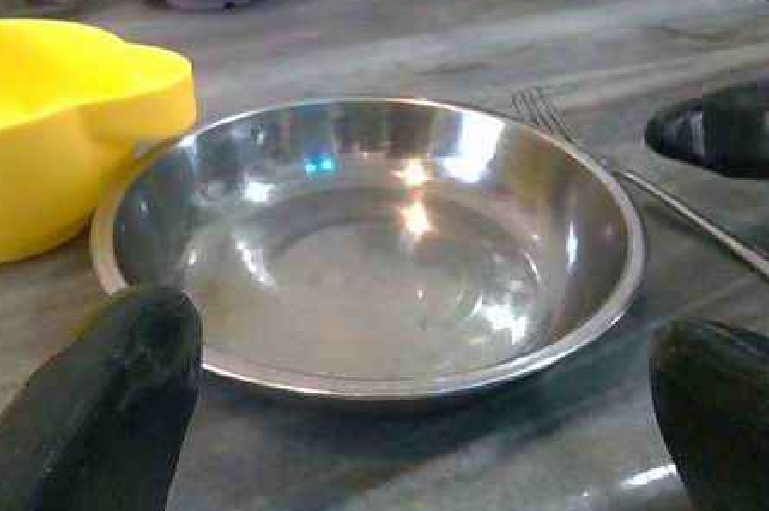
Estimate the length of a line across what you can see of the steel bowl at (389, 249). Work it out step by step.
Real size ≈ 15.2 cm
Endpoints: (95, 236), (644, 262)
Apparent size = sqrt((644 - 95)^2 + (262 - 236)^2) = 550 px
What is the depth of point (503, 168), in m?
0.25
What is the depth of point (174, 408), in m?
0.09
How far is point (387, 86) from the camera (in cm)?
36.3
